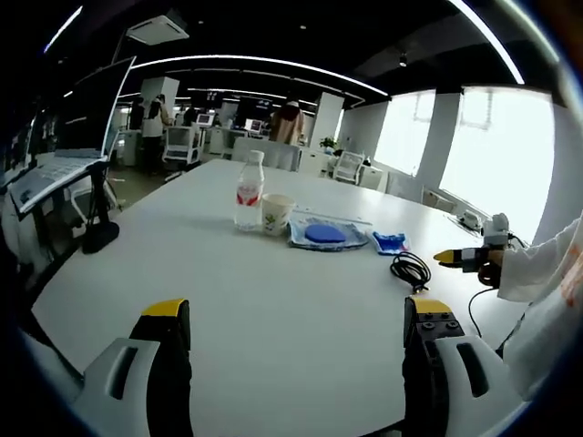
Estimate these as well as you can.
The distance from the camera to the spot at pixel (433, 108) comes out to 238 centimeters.
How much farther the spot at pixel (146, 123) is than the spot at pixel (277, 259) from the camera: 181 centimeters.
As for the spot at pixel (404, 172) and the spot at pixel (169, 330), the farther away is the spot at pixel (404, 172).
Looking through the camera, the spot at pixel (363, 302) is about 29 centimeters away.
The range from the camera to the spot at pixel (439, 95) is 217 centimeters.
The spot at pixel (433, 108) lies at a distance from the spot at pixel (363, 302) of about 374 centimeters.
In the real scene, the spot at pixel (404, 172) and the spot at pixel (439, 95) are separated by 174 centimeters, point to point.
